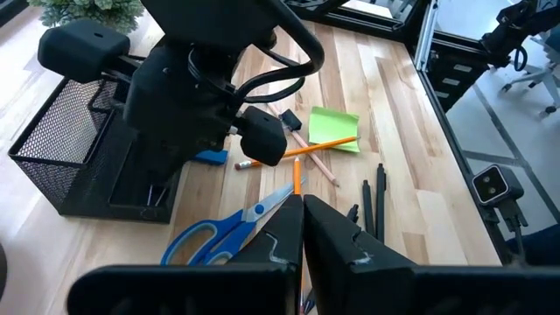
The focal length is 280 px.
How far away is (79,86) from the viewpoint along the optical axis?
26.6 cm

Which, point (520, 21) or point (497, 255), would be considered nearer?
point (497, 255)

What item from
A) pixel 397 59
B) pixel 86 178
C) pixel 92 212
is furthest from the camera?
pixel 397 59

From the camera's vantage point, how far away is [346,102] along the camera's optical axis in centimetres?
47.5

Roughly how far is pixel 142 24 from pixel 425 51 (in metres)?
0.552

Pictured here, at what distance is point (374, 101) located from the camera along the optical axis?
494mm

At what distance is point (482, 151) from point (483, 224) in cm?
156.3

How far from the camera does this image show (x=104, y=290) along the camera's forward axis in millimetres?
34

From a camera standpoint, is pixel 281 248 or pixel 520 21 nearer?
pixel 281 248

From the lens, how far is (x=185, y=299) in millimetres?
34

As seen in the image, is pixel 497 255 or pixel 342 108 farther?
pixel 342 108

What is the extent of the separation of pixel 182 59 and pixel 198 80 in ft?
0.055

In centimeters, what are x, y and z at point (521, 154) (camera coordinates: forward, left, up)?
(170.7, -146.2, 3.4)

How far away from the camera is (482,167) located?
1.559 meters

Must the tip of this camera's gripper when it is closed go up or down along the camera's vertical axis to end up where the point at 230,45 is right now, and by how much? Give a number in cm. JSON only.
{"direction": "up", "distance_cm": 8.2}

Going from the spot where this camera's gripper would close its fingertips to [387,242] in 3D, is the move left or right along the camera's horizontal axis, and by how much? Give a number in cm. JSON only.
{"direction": "right", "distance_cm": 11.5}

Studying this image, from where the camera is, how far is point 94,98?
28.6cm

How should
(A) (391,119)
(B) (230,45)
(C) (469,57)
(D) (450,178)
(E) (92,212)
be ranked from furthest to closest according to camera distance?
(C) (469,57) > (A) (391,119) > (D) (450,178) > (E) (92,212) > (B) (230,45)

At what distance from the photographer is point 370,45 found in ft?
1.986

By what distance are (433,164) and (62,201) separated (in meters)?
0.466

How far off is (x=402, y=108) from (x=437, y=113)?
2.83 inches

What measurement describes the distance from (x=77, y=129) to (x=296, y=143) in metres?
0.254

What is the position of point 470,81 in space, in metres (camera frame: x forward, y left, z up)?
(0.698, -0.468, 0.195)

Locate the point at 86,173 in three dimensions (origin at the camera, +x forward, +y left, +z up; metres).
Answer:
(0.230, 0.160, -0.011)

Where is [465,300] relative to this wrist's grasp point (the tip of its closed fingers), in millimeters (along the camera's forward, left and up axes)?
(-74, -13, 1)

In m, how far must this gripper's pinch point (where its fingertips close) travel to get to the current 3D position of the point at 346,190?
0.271

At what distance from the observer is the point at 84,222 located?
0.276m
